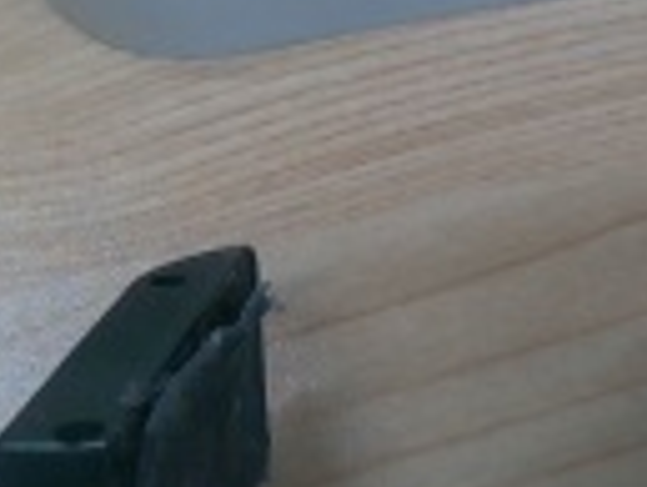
From the lens, point column 122, row 87 is about 5.3 inches away.
The straight-line distance between point column 524, row 253 and point column 478, row 348 is 0.5 inches.
Point column 223, row 384 sits 3.3 inches from the camera.
